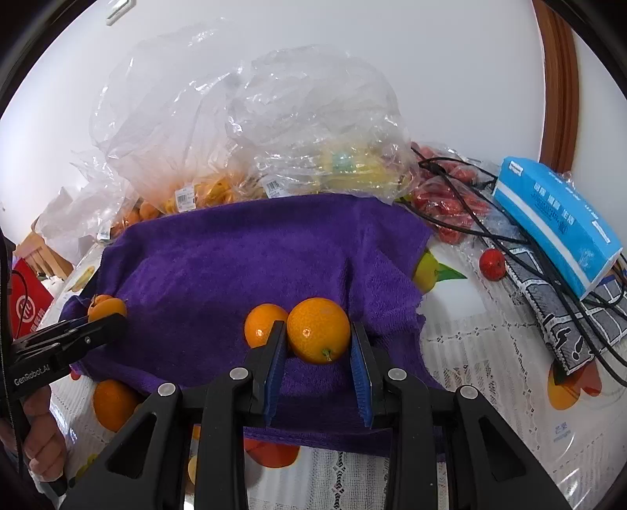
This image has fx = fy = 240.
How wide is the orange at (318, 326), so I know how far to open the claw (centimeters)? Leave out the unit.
2.9

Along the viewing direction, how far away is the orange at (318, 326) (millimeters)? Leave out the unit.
106

